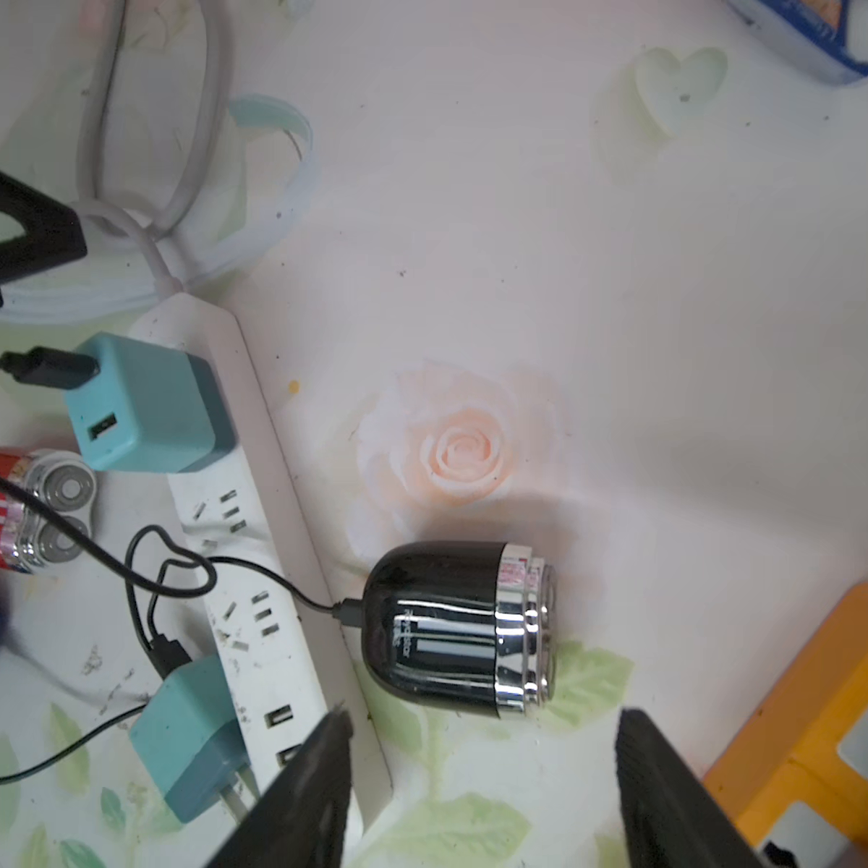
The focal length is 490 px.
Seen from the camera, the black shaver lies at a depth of 167 millimeters.
